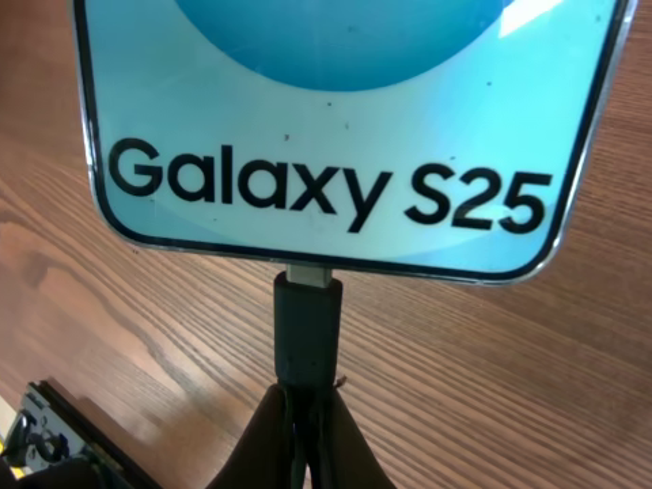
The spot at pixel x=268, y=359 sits 14.4 in from the camera.
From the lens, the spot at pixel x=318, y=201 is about 2.5 in away.
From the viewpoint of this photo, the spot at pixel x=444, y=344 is 12.2 in away.
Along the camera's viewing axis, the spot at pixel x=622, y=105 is 11.2 in out.
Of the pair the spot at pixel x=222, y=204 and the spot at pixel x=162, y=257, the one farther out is the spot at pixel x=162, y=257.
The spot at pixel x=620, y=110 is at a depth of 11.2 in.
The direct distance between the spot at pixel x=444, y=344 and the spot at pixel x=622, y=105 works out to 7.5 in.
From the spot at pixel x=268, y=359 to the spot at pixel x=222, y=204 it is 12.6 in.
